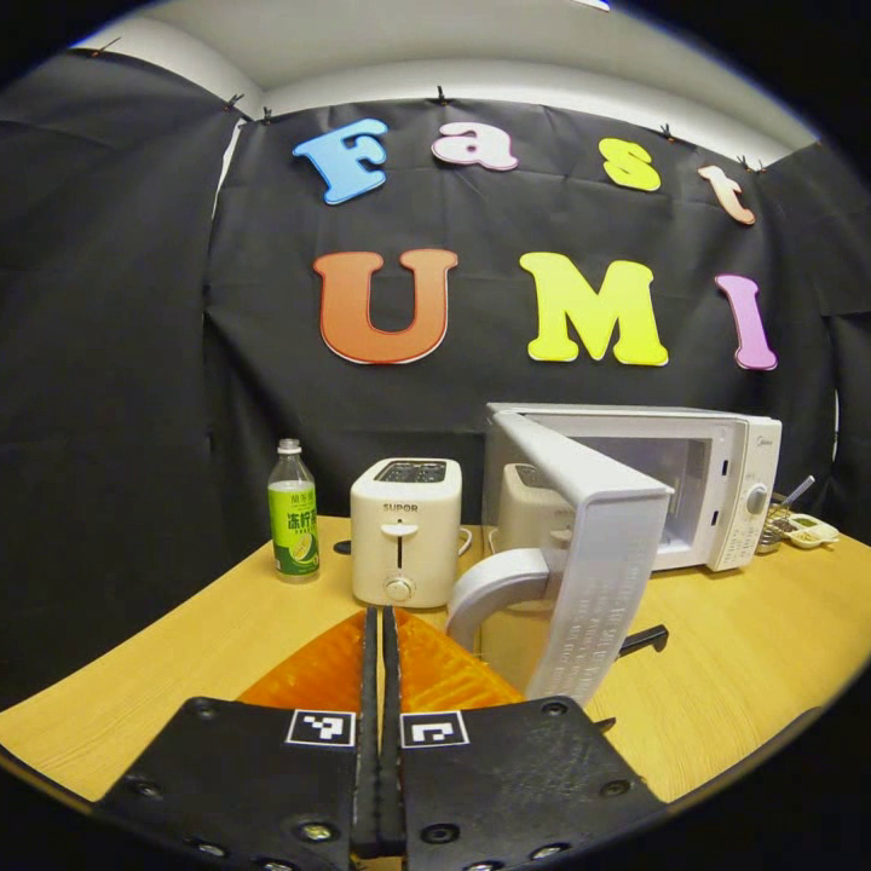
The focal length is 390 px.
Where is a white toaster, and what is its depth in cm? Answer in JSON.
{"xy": [409, 548], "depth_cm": 39.1}
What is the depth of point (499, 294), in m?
0.735
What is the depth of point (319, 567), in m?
0.516
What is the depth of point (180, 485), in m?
0.700
